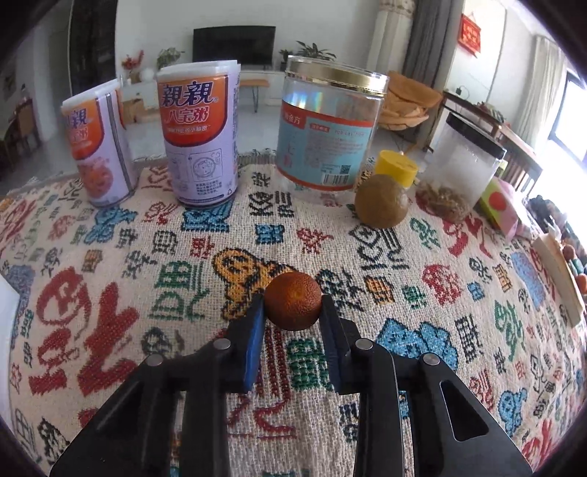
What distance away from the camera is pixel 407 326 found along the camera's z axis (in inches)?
5.27

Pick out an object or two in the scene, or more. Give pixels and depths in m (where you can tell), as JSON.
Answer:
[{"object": "gold lid", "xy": [336, 75], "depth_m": 0.131}, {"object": "yellow-lidded jar", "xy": [396, 167], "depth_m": 0.194}, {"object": "round brown-green fruit", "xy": [382, 201], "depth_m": 0.172}, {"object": "black lid", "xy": [476, 135]}, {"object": "worktop", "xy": [147, 257], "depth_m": 0.145}]

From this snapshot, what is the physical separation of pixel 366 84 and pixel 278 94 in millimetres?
2346

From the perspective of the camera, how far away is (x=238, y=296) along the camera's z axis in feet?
0.449

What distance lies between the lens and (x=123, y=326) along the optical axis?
10.7 cm

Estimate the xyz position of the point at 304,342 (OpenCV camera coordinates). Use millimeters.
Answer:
(8, 57, 122)

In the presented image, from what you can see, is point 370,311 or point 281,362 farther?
point 370,311

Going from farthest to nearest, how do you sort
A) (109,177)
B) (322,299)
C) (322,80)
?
(109,177) → (322,80) → (322,299)

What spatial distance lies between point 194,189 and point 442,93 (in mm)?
2332

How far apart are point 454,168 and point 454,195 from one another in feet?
0.119

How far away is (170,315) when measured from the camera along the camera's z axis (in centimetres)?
12.0

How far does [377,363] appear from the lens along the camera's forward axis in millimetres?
62

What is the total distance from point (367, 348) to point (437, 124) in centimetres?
235.3

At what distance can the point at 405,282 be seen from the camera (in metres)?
0.159

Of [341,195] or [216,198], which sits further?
[341,195]

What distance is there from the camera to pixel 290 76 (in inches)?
5.69

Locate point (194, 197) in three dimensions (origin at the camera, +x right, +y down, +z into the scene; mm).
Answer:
(-81, -38, 176)

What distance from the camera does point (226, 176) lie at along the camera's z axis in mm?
177
